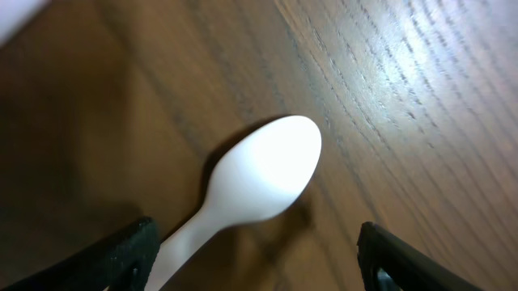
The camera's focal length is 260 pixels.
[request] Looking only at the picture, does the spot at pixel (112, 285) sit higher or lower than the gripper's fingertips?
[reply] Lower
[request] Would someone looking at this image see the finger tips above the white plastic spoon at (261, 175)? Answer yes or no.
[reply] No
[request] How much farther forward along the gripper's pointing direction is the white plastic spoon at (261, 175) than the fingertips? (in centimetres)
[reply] 1.8
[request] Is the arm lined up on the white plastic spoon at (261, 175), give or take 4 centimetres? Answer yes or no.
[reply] Yes
